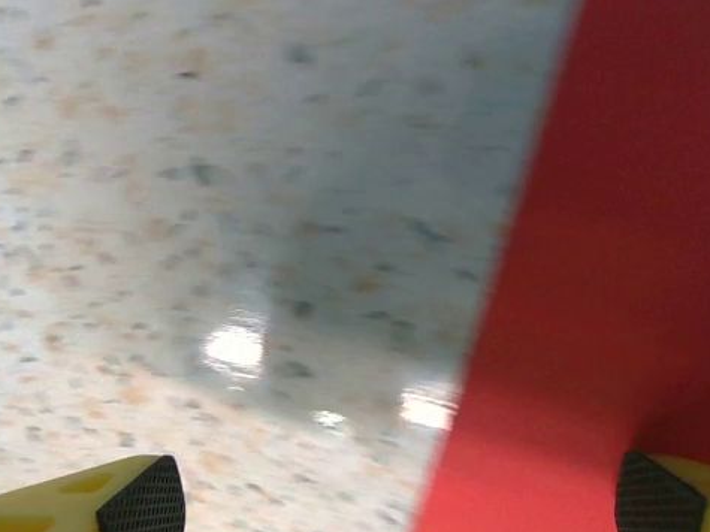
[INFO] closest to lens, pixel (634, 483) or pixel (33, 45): pixel (634, 483)
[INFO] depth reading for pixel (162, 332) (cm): 11.4
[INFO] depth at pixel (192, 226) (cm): 10.6
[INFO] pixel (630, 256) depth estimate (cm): 8.4
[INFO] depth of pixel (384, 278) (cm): 9.7
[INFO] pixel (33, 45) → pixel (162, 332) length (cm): 5.6
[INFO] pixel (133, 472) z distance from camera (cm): 8.3
